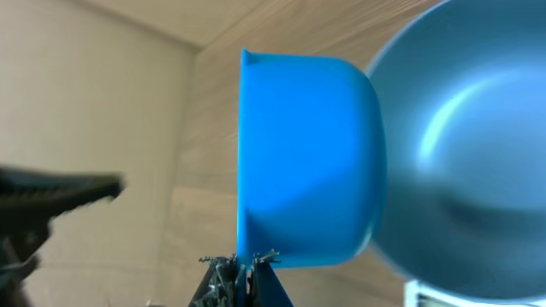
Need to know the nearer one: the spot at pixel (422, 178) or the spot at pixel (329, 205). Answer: Between the spot at pixel (422, 178) and the spot at pixel (329, 205), the lens is nearest to the spot at pixel (329, 205).
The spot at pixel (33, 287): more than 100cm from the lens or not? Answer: nope
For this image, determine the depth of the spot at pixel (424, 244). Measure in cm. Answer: The camera sees the spot at pixel (424, 244) at a depth of 22.1cm.
